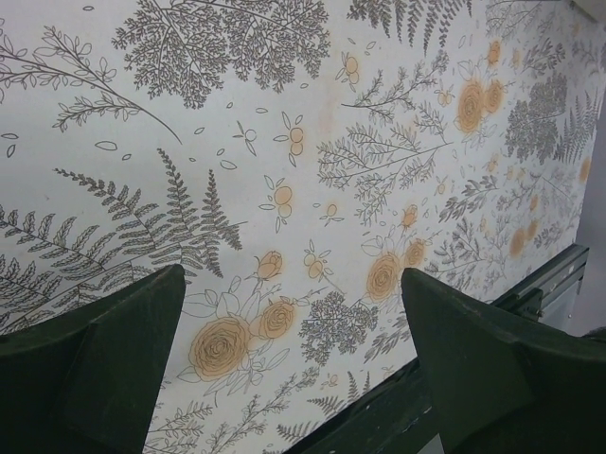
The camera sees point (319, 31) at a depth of 21.4 cm.
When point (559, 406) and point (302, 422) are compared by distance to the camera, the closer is point (559, 406).
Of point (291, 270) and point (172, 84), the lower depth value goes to point (172, 84).
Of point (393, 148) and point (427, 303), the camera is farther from point (393, 148).
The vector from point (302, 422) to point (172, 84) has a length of 25.2 cm.
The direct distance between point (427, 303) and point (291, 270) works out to 13.0 cm.
